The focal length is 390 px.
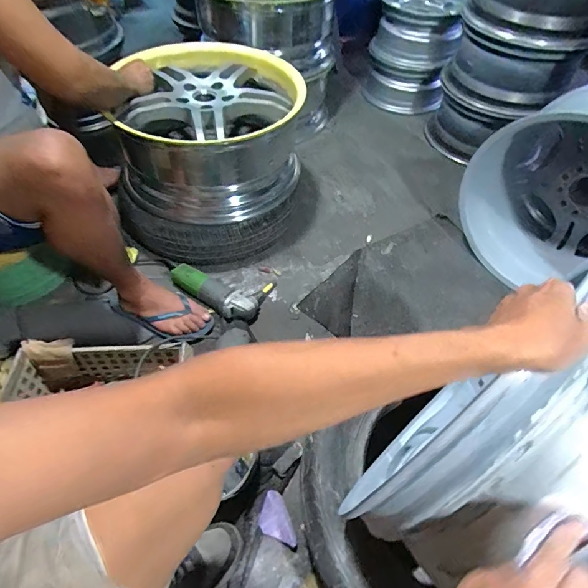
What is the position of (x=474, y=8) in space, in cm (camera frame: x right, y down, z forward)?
(55.5, -88.0, 119.9)

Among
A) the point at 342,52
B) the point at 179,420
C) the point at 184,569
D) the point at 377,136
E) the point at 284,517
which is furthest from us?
the point at 342,52

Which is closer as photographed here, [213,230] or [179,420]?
[179,420]

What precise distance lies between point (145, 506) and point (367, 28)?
2.058 metres

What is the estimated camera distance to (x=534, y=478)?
1.115 feet

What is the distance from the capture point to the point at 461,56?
1.319m

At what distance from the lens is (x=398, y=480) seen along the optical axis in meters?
0.359

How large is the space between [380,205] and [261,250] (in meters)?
0.424

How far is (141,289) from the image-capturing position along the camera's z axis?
0.900 meters

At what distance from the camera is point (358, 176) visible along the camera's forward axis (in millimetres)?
1321

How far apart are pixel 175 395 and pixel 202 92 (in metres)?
0.973

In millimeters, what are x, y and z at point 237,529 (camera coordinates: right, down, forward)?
(-102, 419, 694)

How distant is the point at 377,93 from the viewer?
1636mm

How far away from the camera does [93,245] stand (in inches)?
29.05

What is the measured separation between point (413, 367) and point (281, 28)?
1.296m

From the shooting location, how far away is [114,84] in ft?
2.919

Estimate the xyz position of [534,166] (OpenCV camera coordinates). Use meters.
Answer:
(0.596, -0.316, 0.966)

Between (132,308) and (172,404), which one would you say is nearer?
(172,404)

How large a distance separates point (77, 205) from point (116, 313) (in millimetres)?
452

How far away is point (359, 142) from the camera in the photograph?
58.11 inches

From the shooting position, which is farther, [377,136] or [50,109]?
[377,136]

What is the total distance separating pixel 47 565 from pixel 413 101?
1.710 m

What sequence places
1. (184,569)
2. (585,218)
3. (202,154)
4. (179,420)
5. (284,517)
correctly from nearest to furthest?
(179,420) < (184,569) < (284,517) < (202,154) < (585,218)
